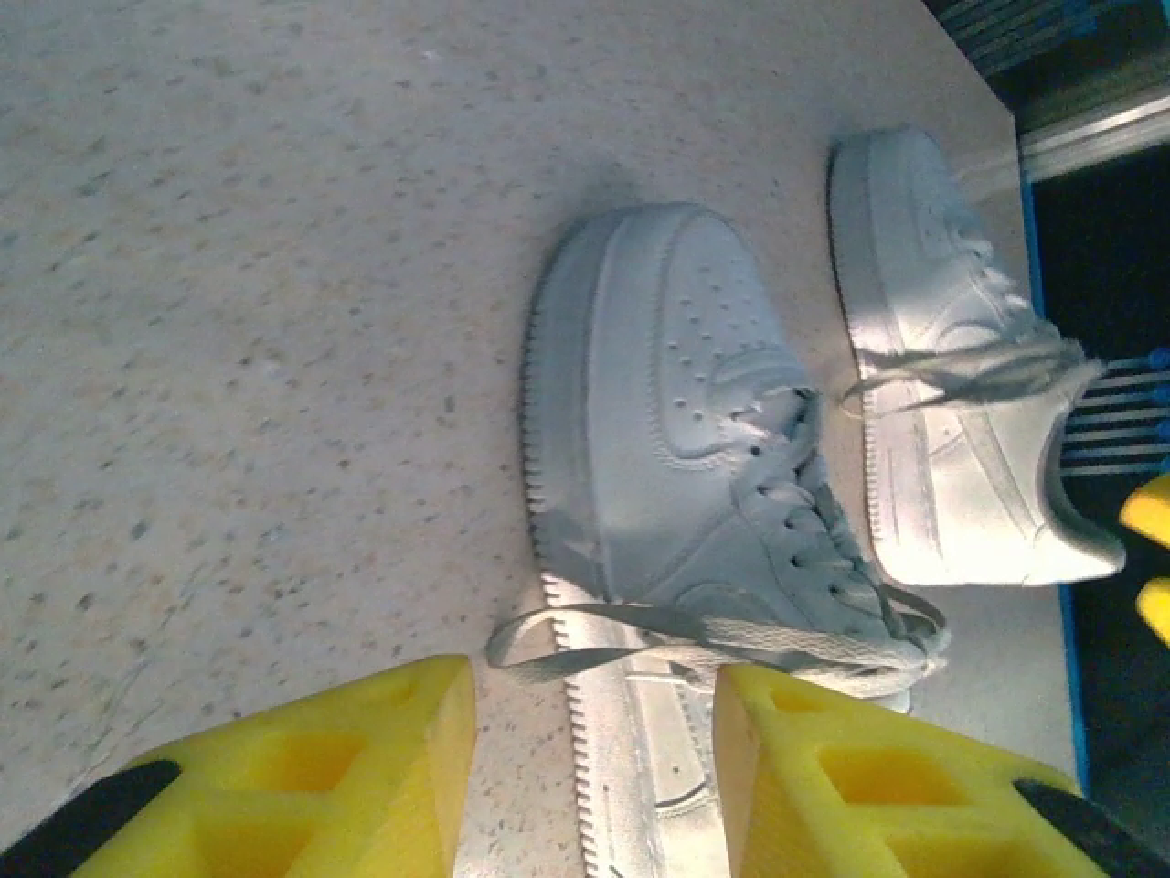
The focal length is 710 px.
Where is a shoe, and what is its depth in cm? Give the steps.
Location: (969, 392)
Endpoints: (951, 174), (997, 583)
Apparent size = sqrt((997 - 951)^2 + (583 - 174)^2) = 412 px
Actual size: about 24.0 cm
Depth = focal length * actual size / apparent size = 710 * 24.0 / 412 = 41.4 cm
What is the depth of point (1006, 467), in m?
0.373
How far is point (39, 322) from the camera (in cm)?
15.9
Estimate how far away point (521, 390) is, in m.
0.255
